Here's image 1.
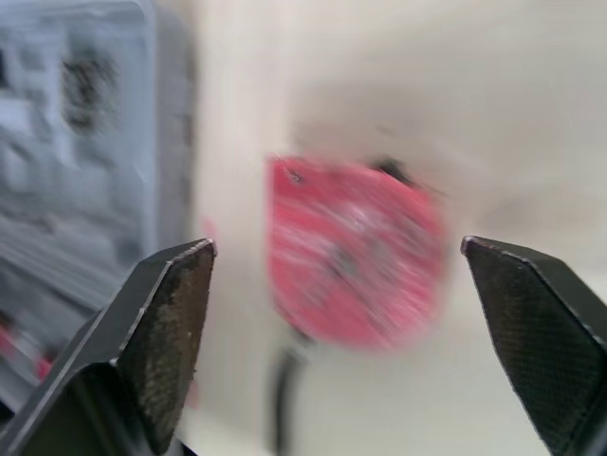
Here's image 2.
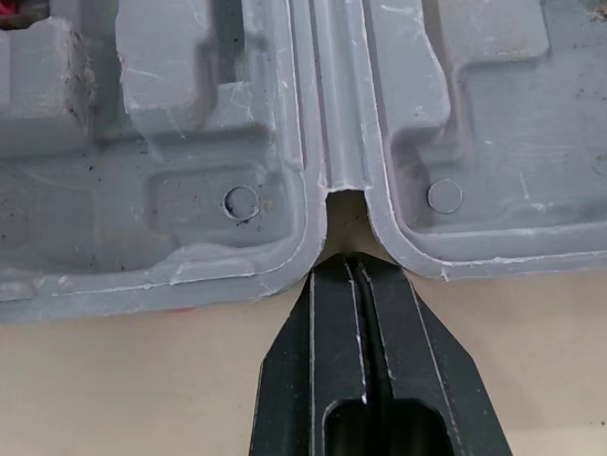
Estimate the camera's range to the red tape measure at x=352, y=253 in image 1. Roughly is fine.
10 cm

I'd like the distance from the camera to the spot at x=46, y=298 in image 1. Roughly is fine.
21 cm

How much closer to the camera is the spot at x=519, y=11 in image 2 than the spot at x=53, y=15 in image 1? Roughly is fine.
6 cm

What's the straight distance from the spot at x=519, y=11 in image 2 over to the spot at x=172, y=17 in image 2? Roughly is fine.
8 cm

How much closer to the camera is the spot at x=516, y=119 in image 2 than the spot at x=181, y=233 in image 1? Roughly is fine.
5 cm

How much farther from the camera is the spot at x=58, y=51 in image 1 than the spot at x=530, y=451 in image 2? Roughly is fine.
7 cm

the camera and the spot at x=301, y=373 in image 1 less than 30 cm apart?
Yes

